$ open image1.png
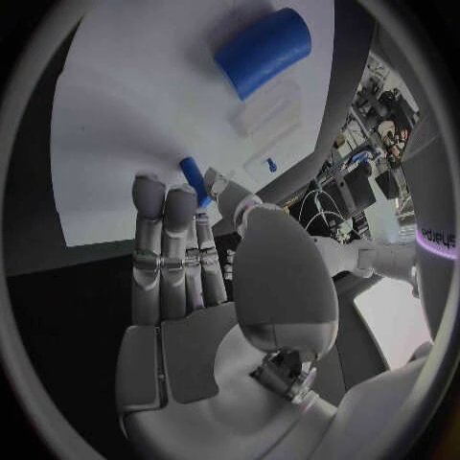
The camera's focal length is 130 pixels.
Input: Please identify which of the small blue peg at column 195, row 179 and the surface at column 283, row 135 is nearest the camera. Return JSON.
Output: {"result": "small blue peg at column 195, row 179"}
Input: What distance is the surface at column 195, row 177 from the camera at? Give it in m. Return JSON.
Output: {"result_m": 0.117}
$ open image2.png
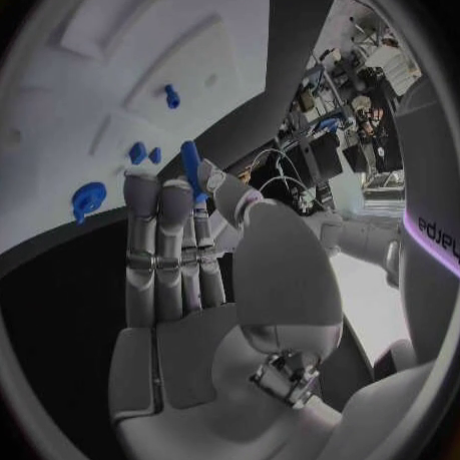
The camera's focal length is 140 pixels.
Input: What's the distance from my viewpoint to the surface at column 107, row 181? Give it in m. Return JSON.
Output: {"result_m": 0.160}
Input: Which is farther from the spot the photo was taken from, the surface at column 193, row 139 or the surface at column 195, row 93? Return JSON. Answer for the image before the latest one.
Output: {"result": "surface at column 193, row 139"}
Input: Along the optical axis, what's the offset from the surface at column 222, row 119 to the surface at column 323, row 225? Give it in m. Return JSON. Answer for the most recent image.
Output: {"result_m": 0.132}
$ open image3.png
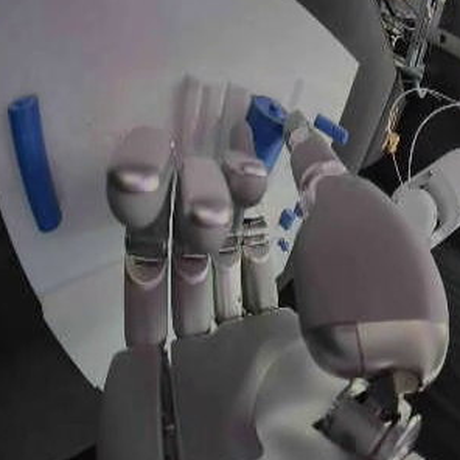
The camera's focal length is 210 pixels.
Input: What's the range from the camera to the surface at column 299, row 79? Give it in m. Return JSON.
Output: {"result_m": 0.177}
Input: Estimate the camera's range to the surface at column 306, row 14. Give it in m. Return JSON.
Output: {"result_m": 0.137}
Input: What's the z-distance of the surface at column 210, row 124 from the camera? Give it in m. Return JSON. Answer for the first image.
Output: {"result_m": 0.107}
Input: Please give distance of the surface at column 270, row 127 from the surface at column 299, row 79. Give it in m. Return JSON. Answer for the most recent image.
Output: {"result_m": 0.087}
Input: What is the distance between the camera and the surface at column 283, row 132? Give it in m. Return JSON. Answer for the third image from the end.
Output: {"result_m": 0.160}
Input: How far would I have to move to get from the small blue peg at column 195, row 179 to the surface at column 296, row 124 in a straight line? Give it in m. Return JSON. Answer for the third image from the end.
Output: {"result_m": 0.167}
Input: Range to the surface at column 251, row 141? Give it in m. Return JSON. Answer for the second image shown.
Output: {"result_m": 0.458}
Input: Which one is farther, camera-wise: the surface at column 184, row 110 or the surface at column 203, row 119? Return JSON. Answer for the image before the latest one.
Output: {"result": "surface at column 203, row 119"}
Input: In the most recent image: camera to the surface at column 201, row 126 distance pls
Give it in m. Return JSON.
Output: {"result_m": 0.142}
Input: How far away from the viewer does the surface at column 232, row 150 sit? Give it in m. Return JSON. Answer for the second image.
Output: {"result_m": 0.430}
